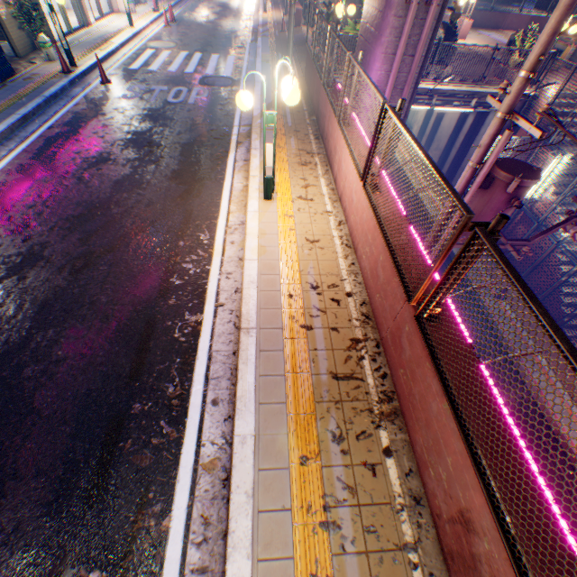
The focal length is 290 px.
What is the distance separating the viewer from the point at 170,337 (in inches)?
163

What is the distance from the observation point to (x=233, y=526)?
2.70m

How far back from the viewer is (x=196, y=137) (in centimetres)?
823

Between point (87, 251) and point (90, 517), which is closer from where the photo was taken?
point (90, 517)

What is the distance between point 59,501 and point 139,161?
694cm

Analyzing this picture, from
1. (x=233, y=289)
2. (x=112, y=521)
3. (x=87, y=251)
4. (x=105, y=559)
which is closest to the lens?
(x=105, y=559)

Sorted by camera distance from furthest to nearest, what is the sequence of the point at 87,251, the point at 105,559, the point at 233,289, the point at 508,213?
the point at 508,213 → the point at 87,251 → the point at 233,289 → the point at 105,559

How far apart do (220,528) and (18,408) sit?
109 inches

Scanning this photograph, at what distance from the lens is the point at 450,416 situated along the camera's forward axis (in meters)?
2.54

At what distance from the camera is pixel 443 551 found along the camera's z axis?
8.65 feet

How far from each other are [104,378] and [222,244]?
113 inches

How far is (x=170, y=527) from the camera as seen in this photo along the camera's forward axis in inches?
111

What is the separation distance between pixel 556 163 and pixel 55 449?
56.9 feet

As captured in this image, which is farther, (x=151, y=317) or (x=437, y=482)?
(x=151, y=317)

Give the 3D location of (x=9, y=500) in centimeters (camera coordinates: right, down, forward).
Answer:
(-278, 212, 288)

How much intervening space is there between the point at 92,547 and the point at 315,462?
224 centimetres

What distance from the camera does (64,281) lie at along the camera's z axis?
15.3 ft

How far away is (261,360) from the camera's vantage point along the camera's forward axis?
3793 mm

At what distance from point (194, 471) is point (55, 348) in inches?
101

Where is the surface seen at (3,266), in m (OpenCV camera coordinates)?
(-4.71, -0.36, 4.76)

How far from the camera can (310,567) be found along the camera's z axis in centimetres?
256

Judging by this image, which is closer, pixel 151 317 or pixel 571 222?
pixel 151 317

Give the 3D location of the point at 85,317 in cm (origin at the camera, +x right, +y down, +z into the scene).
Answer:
(-300, 43, 425)
